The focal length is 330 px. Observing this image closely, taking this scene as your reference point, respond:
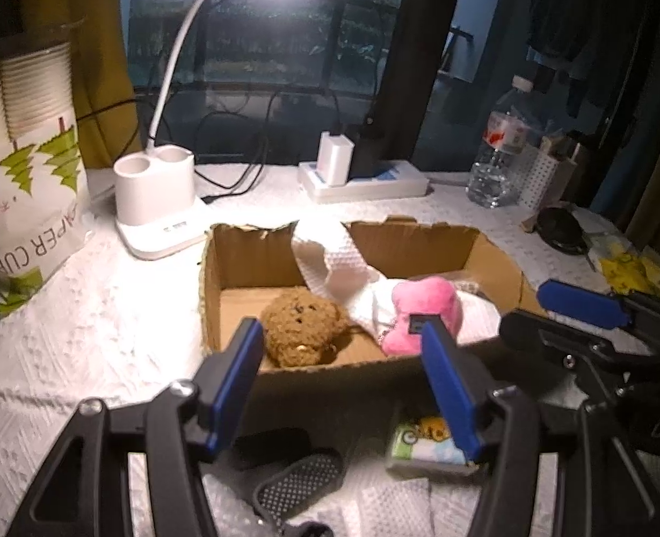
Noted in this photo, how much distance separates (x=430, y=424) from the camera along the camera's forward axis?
19.5cm

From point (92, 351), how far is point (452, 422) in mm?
252

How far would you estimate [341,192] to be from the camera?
0.417 m

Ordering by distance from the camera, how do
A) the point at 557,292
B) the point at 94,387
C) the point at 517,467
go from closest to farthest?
the point at 517,467 → the point at 557,292 → the point at 94,387

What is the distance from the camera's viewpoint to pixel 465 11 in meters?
1.533

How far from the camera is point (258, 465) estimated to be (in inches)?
6.73

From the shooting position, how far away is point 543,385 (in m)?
0.254

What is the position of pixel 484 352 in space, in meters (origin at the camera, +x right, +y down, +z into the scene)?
(0.113, 0.064, 0.220)

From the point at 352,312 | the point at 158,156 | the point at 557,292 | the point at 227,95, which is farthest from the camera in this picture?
the point at 227,95

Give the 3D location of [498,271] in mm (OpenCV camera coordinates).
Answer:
(164, 5, 292)

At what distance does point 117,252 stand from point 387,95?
48.6cm

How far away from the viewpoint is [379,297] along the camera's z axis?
269 millimetres

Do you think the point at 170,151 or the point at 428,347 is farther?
the point at 170,151

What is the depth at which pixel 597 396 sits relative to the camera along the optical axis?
0.268 ft

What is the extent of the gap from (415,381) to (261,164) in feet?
1.100

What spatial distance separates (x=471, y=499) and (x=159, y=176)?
1.262 feet

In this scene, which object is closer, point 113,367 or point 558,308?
point 558,308

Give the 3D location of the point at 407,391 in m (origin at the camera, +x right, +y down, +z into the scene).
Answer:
(0.059, 0.096, 0.237)

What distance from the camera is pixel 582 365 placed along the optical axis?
0.317 ft

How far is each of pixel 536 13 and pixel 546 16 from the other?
7.6 cm

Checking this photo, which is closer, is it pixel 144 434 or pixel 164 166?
pixel 144 434

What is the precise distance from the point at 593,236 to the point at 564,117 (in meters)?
1.310

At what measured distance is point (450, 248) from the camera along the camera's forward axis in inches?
12.49
